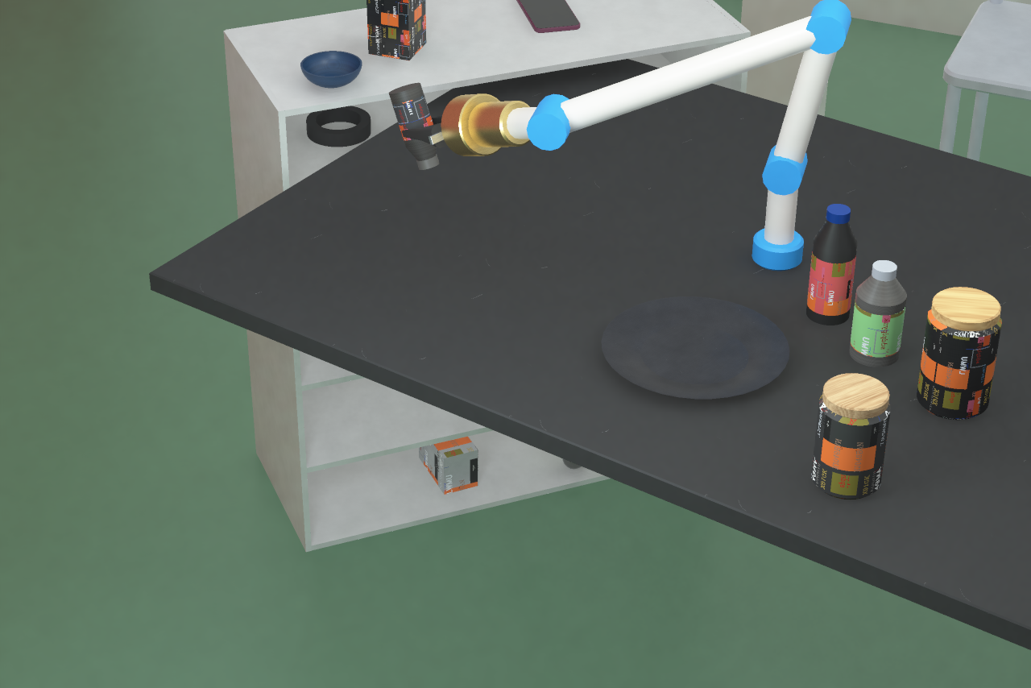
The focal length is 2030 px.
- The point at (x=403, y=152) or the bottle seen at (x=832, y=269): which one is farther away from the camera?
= point at (x=403, y=152)
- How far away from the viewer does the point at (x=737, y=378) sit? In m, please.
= 2.53
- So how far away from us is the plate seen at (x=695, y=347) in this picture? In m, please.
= 2.59
